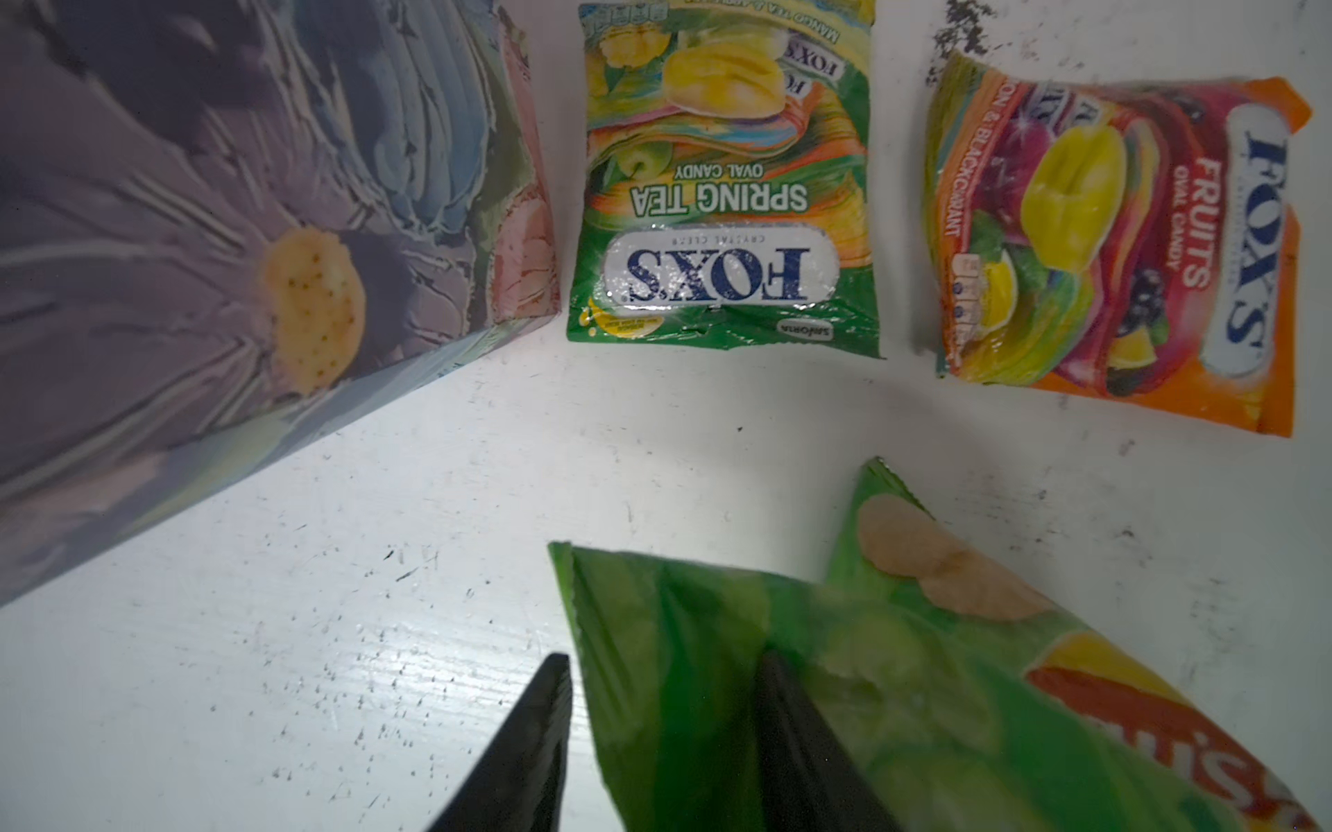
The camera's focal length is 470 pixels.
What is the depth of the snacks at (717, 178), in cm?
19.8
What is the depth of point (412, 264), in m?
0.107
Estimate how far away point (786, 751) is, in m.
0.074
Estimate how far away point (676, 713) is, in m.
0.083
